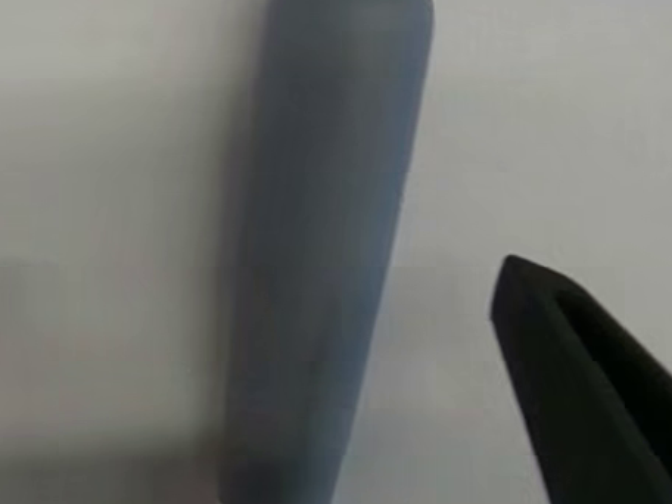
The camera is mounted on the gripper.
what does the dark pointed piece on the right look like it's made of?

black plastic or rubber

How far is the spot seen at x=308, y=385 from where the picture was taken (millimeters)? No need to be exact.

144

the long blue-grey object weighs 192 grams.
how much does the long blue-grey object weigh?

it weighs 192 grams.

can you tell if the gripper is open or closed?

it's not clear, since only one dark finger-like piece shows at the right edge.

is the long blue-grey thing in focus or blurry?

a bit blurry

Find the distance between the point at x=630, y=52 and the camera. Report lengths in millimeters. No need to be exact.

166

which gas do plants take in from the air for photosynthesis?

plants take in carbon dioxide for photosynthesis.

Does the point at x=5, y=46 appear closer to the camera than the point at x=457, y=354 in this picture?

yes

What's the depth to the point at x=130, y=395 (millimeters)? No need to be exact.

149

